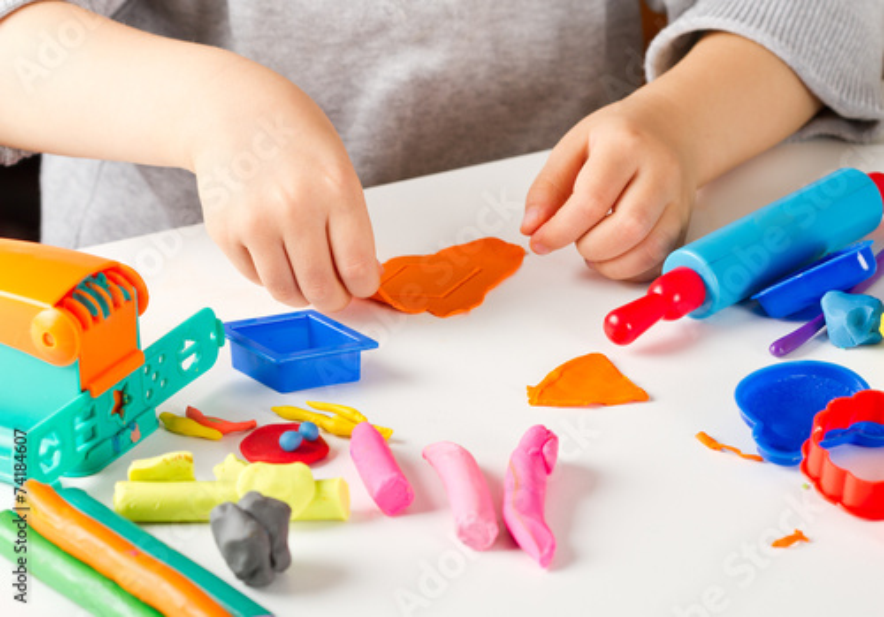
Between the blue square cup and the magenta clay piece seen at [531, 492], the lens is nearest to the magenta clay piece.
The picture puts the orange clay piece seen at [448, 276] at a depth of 73.5 cm.
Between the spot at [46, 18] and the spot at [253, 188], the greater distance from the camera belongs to the spot at [46, 18].
